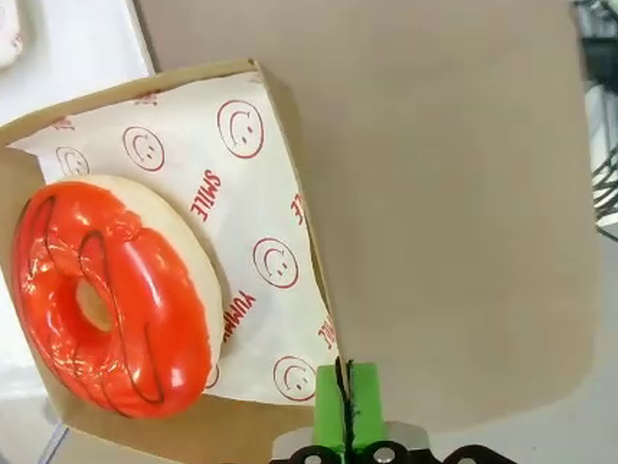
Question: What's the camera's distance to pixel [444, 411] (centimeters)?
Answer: Approx. 40.9 centimeters

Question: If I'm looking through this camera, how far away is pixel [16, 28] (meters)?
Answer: Approx. 0.264 meters

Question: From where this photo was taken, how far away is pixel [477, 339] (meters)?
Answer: Approx. 0.388 meters

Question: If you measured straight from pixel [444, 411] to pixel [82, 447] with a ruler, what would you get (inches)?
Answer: Approx. 12.0 inches

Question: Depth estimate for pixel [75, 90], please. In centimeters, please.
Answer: Approx. 28.4 centimeters

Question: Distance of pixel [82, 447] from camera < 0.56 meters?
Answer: Yes

